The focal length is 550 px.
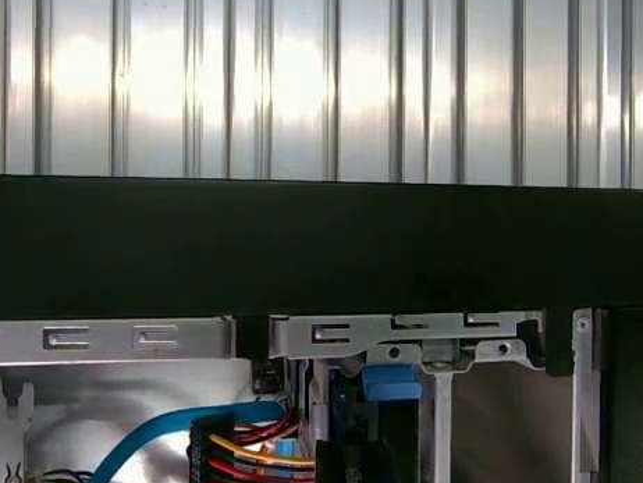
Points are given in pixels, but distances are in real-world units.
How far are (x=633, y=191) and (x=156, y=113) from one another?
0.798 ft

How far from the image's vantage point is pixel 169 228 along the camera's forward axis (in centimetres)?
14.1

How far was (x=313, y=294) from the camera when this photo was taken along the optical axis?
14.8 cm

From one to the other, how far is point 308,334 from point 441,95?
232 millimetres

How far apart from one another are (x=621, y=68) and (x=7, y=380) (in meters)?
0.396

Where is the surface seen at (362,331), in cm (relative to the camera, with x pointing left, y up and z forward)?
(-1.2, -2.5, 15.5)

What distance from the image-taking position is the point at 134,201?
0.456ft

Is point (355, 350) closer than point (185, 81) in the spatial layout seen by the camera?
Yes

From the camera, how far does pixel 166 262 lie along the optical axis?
0.462 feet

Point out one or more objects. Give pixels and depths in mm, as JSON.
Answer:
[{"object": "black case wall", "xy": [267, 242], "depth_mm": 145}]

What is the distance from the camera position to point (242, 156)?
318mm

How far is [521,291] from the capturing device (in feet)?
0.520

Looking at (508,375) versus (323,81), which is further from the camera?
(323,81)

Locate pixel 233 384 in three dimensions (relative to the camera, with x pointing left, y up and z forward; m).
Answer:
(0.051, -0.082, 0.317)

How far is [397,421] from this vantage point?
0.173m

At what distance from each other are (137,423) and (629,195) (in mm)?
271

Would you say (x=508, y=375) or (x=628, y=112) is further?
(x=628, y=112)

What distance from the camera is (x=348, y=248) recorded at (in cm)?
14.9
